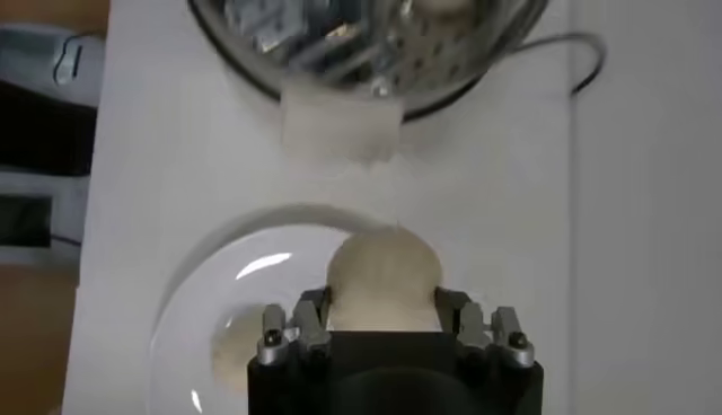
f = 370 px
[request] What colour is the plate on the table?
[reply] The plate is white.
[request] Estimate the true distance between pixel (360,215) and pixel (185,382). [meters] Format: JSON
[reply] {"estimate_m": 0.284}
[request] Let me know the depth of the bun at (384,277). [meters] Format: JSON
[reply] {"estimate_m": 0.226}
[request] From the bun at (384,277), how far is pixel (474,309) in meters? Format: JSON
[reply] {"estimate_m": 0.060}
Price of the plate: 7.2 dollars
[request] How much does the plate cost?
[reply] The plate costs 7.2 dollars.
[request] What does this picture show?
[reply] It shows a robotic-style gripper holding a pale, bun-like item above a plate, with a shiny perforated metal pot or steamer nearby.
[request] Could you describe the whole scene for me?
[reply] A black gripper reaches in from the bottom, holding a pale, rounded item that looks like a bun over a plate with another pale item on it. At the top is a shiny metal container with a perforated surface, and everything sits on a light-coloured tabletop. Along the left edge, part of the room and some dark objects can be seen.
